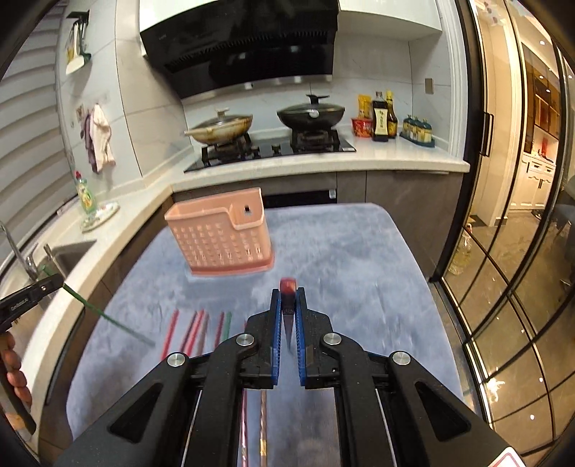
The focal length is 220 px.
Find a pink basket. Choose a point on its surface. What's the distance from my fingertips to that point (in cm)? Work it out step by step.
Where the fingertips would meet: at (290, 302), depth ≈ 12.9 cm
Pink basket: at (220, 232), depth ≈ 38.3 cm
Forward = object depth - fingertip depth = 38.3 - 12.9 = 25.4 cm
Right of the fingertips ≈ -12.2 cm
Down from the fingertips ≈ -5.2 cm
Distance = sqrt(forward^2 + right^2 + down^2) = sqrt(25.4^2 + (-12.2)^2 + (-5.2)^2) = 28.7 cm
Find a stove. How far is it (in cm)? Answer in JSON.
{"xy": [240, 149], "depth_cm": 99.2}
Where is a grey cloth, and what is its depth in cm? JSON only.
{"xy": [356, 268], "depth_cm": 40.6}
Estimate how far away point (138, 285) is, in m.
0.44
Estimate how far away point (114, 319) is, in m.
0.36
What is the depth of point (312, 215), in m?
0.58
